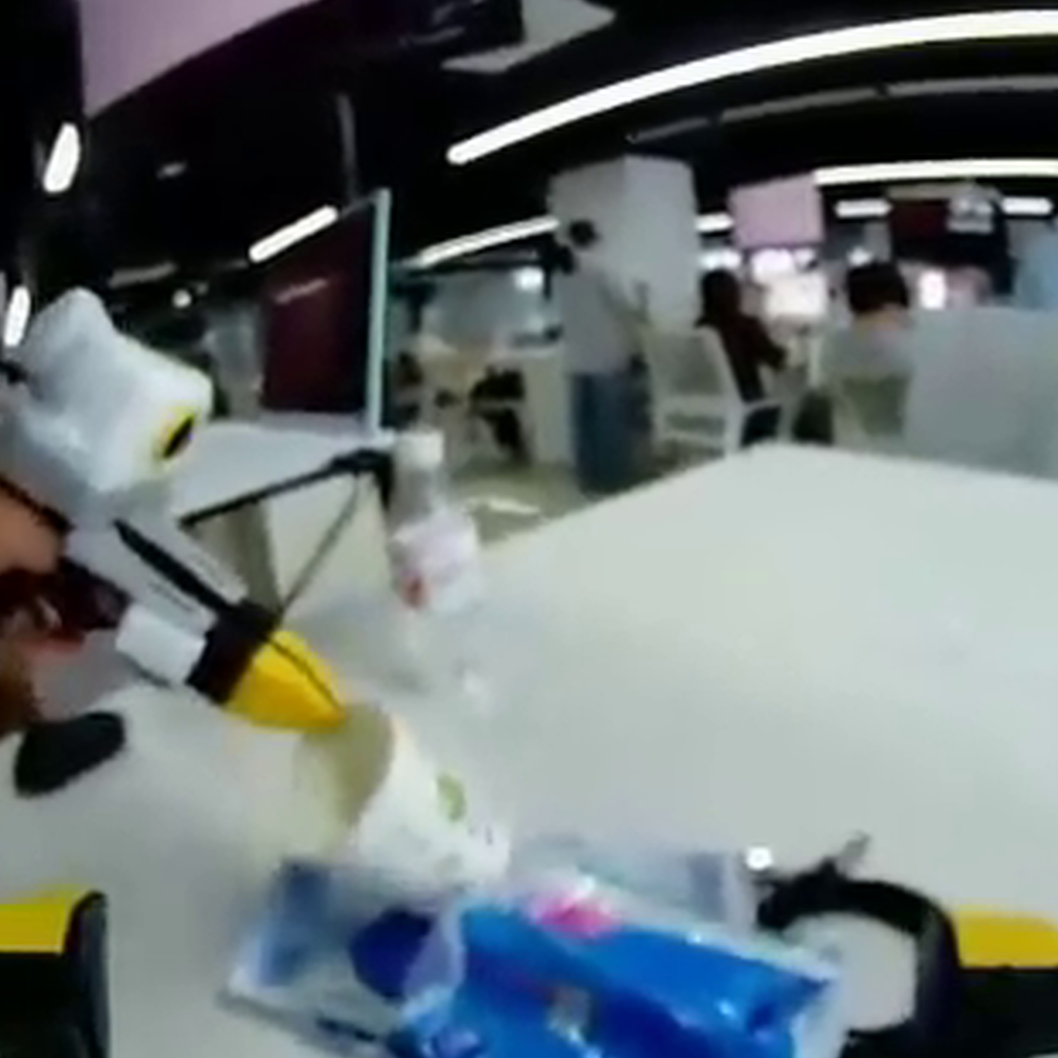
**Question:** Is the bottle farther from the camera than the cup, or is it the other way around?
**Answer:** the bottle

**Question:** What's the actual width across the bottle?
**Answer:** 2.3 in

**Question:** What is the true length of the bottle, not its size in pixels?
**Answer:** 7.1 in

